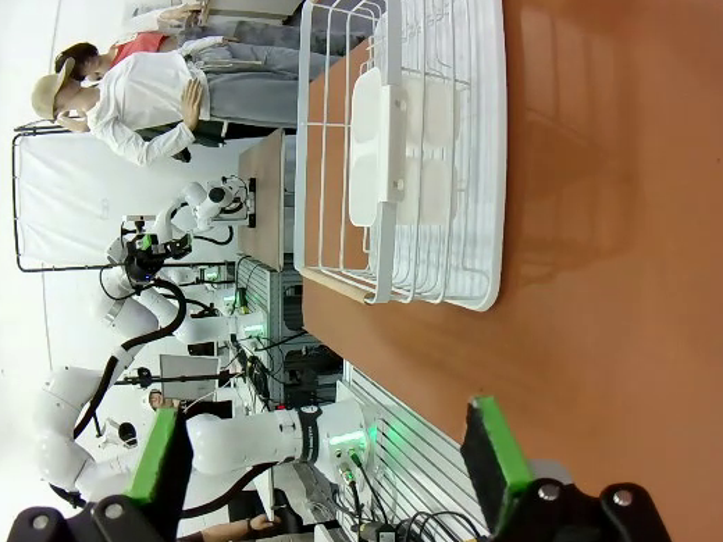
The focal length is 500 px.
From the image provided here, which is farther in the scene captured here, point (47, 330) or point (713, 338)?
point (47, 330)

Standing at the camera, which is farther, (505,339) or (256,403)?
(256,403)

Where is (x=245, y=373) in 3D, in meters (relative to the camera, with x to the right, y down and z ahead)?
(-0.578, 0.509, 2.443)

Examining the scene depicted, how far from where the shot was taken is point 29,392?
123.25 inches

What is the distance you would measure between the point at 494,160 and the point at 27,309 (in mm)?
3654

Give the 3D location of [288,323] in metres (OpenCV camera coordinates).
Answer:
(-0.320, 0.228, 2.196)

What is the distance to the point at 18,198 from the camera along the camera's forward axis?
117.45 inches

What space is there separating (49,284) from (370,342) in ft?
10.493

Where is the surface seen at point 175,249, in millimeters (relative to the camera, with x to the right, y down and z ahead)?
(-410, -50, 1069)

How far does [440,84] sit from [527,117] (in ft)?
0.320

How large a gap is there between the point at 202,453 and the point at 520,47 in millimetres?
884

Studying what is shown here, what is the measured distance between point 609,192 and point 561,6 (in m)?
0.198

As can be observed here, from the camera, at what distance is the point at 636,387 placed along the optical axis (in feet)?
1.185

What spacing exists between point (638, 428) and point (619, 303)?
0.104 metres

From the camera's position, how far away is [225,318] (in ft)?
7.156

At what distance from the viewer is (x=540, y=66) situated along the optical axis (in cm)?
46.7

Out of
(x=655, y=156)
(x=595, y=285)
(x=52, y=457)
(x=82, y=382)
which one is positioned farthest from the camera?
(x=82, y=382)

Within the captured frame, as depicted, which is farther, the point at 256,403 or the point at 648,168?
the point at 256,403

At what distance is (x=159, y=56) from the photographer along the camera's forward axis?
1.783 m

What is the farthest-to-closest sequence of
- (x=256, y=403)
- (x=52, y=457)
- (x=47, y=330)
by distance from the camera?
1. (x=47, y=330)
2. (x=256, y=403)
3. (x=52, y=457)

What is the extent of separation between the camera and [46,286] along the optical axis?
313.7 centimetres

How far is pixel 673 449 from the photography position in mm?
318

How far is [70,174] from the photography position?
310.6cm
